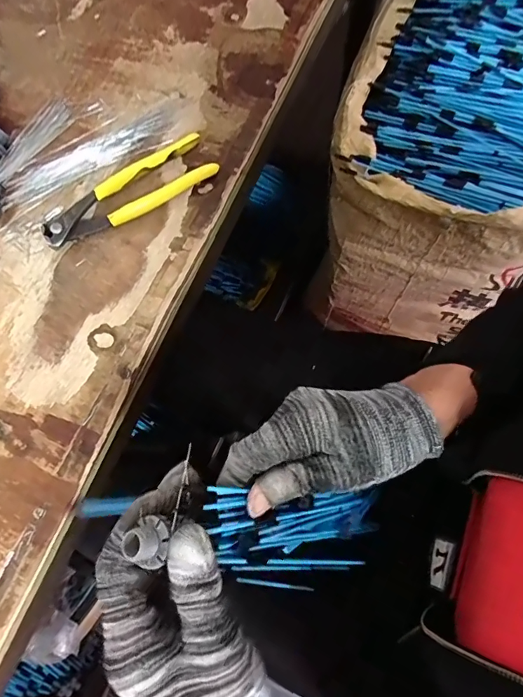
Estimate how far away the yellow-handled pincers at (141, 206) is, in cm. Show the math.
Endpoints: (41, 230), (198, 142)
True size ≈ 16.1 cm
Size in the image = √((198 - 41)² + (230 - 142)²) = 180 px
Focal length ≈ 450 px
Depth = focal length · true size / size in the image = 450 · 16.1 / 180 = 40.3 cm
